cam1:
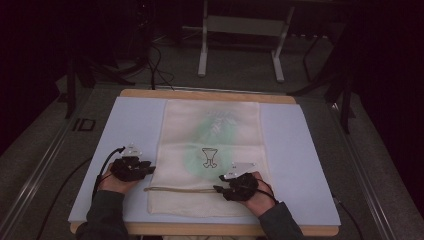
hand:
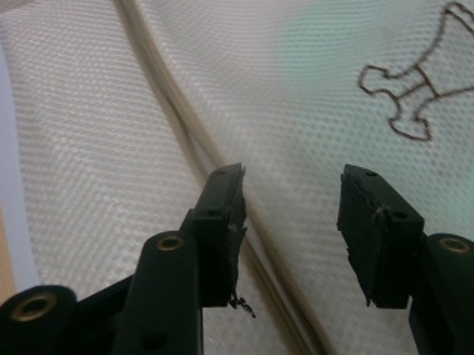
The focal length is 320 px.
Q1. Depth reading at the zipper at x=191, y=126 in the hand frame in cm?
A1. 16.5 centimetres

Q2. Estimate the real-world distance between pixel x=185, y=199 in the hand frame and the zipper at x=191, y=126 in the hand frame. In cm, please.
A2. 3.9 centimetres

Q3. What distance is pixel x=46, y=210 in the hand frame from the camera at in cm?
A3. 15.6 centimetres

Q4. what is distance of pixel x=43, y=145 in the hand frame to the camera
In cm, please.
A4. 17.0 centimetres

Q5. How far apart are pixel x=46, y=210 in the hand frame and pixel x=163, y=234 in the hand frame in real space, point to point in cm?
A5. 10.7 centimetres

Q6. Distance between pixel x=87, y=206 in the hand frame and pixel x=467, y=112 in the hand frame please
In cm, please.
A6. 18.0 centimetres

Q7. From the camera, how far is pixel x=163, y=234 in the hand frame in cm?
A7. 7.5 centimetres

